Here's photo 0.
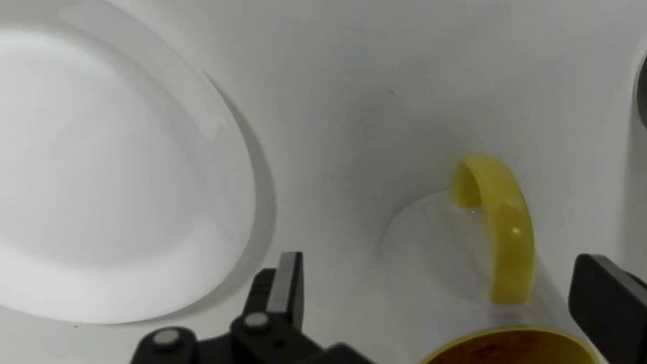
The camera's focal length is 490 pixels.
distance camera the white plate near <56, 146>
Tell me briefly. It's about 0.248 metres away.
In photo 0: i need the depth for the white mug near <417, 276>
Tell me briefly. Its depth is about 0.221 metres.
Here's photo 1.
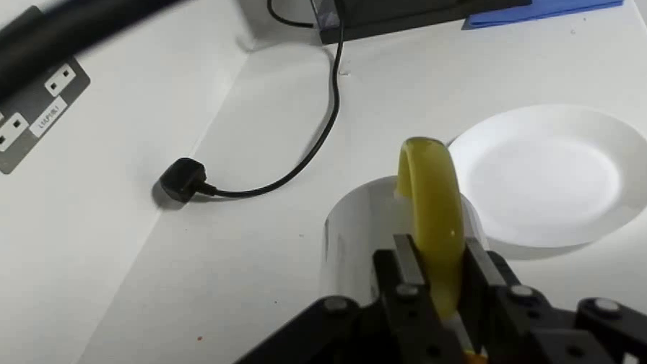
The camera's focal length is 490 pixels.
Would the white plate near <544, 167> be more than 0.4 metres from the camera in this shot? yes
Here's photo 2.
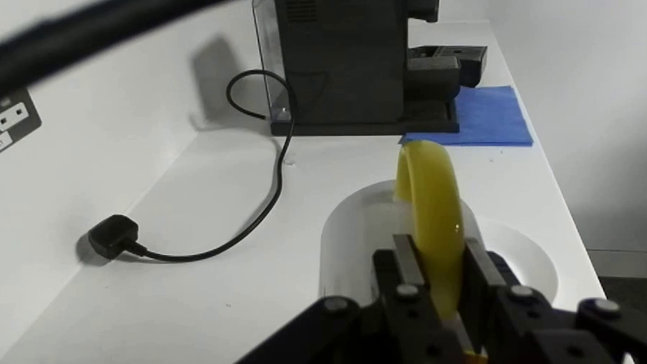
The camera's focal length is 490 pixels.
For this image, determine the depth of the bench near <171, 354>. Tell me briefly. Approximately 0.458 metres.
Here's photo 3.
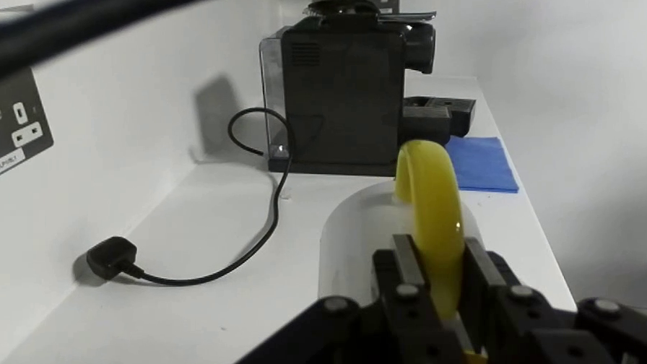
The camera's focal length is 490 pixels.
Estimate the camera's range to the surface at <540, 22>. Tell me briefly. Estimated at 1.326 metres.
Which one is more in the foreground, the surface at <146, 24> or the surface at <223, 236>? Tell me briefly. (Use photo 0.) The surface at <146, 24>, I think.
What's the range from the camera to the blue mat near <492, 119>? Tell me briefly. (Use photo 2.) About 0.825 metres.
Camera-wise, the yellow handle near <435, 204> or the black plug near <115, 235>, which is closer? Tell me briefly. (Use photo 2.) That's the yellow handle.
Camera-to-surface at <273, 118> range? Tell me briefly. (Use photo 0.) Approximately 0.242 metres.
